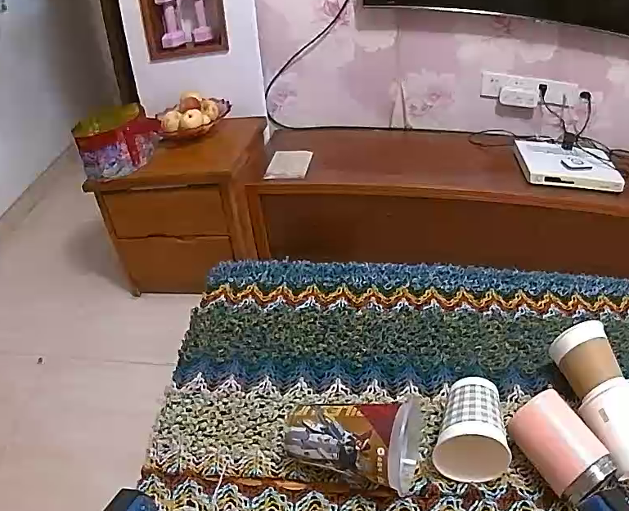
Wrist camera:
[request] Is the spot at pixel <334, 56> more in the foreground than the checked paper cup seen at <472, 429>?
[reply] no
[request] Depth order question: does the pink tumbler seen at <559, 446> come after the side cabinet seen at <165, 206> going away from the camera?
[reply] no
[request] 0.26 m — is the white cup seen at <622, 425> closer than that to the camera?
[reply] no
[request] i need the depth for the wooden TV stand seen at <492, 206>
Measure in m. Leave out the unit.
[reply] 1.366
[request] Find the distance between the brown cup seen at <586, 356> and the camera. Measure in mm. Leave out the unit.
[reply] 454
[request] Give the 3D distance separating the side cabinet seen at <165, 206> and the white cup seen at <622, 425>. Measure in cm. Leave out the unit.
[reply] 129.1
